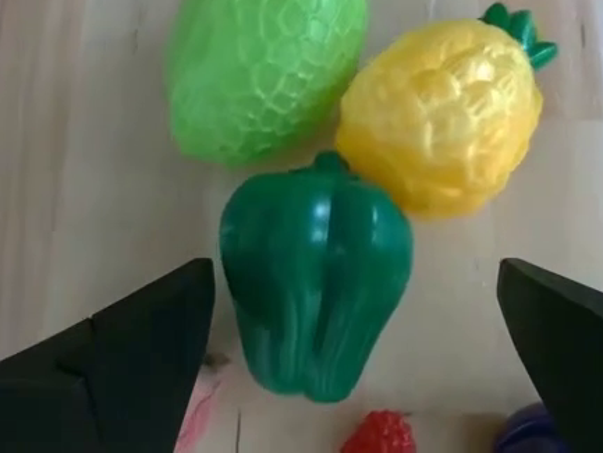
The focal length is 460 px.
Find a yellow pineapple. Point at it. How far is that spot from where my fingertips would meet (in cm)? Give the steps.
Where the fingertips would meet: at (368, 277), depth ≈ 10.9 cm
Yellow pineapple: at (449, 117), depth ≈ 9.9 cm
Forward = object depth - fingertip depth = 9.9 - 10.9 = -1.0 cm
Right of the fingertips ≈ 1.7 cm
Down from the fingertips ≈ -3.6 cm
Distance = sqrt(forward^2 + right^2 + down^2) = sqrt((-1.0)^2 + 1.7^2 + (-3.6)^2) = 4.1 cm
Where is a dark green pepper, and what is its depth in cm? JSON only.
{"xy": [300, 252], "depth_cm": 9.1}
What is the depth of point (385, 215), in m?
0.094
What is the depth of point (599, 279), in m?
0.142
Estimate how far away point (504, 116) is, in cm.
10.3
